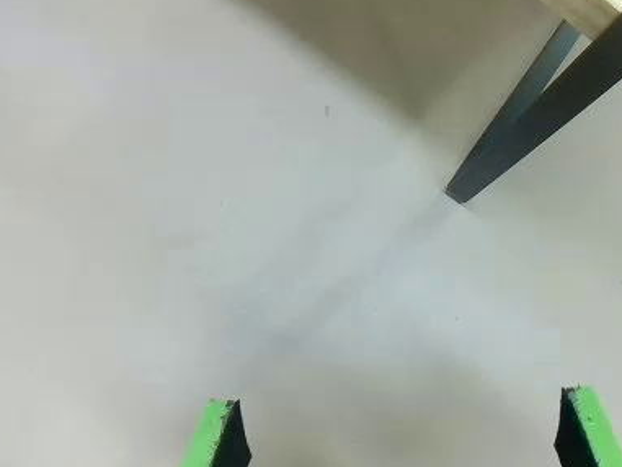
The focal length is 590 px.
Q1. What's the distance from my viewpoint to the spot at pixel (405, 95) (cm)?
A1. 27.0 cm

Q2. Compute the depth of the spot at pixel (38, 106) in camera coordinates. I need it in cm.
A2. 26.6 cm

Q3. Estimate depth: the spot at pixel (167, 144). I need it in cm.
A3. 26.4 cm

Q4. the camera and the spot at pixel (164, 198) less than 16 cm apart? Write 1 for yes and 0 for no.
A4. 0

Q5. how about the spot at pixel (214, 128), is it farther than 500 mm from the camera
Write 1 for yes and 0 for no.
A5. 0

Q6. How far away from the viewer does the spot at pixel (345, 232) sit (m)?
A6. 0.259 m

